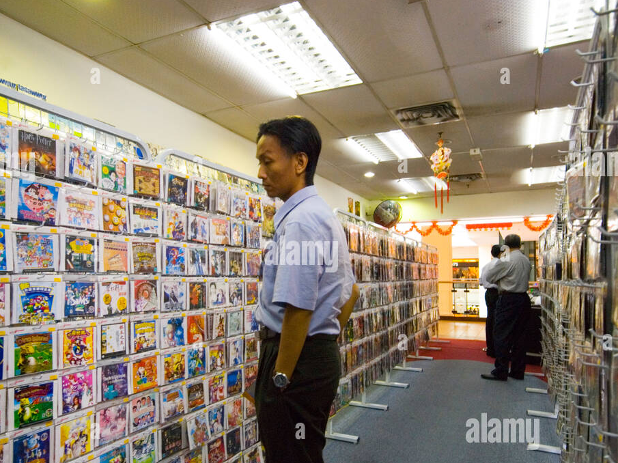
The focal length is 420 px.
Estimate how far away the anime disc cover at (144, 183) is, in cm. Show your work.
Edge pixels: (146, 165), (146, 197)
Physical size ~ 12.9 cm
Size in pixels = 197 - 165 = 32 px
Distance from the camera = focal length * physical size / size in pixels = 420 * 12.9 / 32 = 169.3 cm
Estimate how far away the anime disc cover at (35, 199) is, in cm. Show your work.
Edge pixels: (37, 181), (38, 223)
Physical size ~ 13.3 cm
Size in pixels = sqrt((38 - 37)**2 + (223 - 181)**2) = 42 px
Distance from the camera = focal length * physical size / size in pixels = 420 * 13.3 / 42 = 133.0 cm
